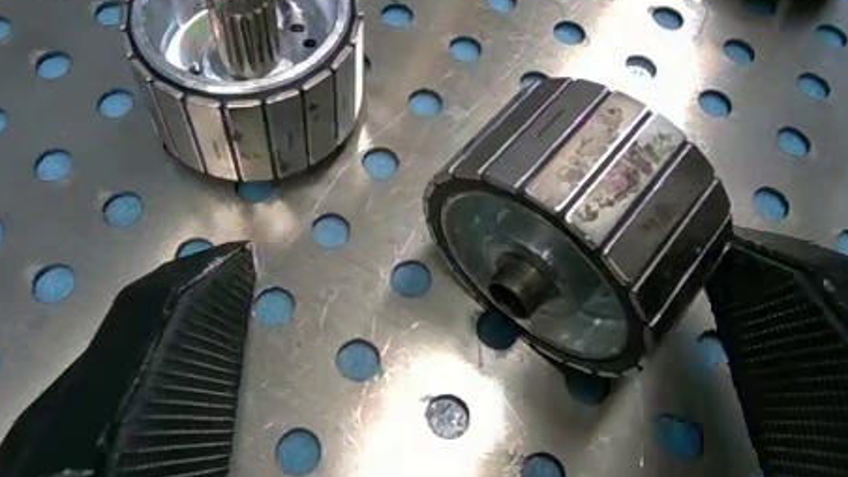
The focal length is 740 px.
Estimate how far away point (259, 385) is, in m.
0.101
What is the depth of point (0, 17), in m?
0.136
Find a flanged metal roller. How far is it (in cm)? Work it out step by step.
Pixel: (242, 30)
Edges: (128, 55), (361, 55)
Apparent span = 361 − 128 = 233 px
Real span ≈ 3.3 cm
Distance = focal length × real span / apparent span = 740 × 3.3 / 233 = 10.5 cm
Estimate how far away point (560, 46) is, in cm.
14.0
